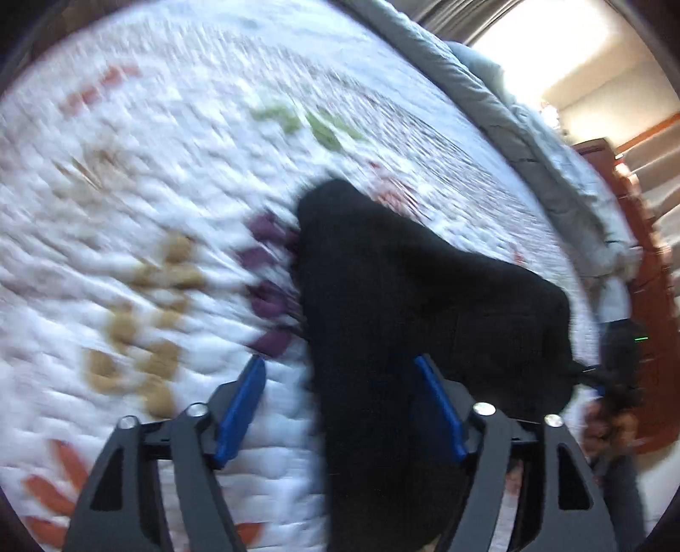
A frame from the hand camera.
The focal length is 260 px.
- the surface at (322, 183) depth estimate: 193 mm
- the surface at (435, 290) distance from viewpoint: 159 mm
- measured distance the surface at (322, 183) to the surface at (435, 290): 117 mm
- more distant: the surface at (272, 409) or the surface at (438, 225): The surface at (438, 225)
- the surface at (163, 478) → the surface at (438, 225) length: 313 mm
